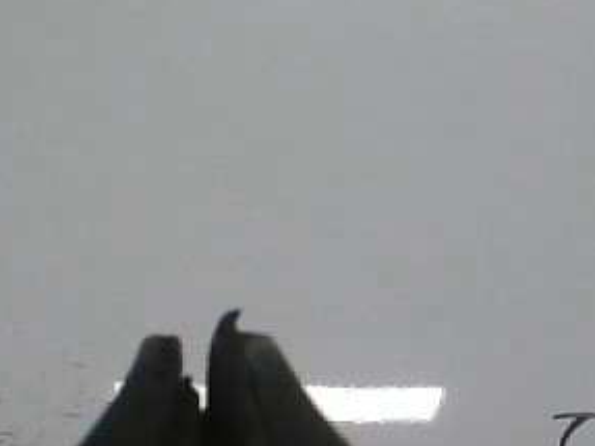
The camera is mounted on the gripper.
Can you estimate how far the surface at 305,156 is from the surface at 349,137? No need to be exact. 2 centimeters
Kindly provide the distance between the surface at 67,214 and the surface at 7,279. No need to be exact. 3 centimeters
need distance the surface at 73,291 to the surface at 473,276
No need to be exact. 16 centimeters
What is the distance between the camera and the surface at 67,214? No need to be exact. 38 centimeters
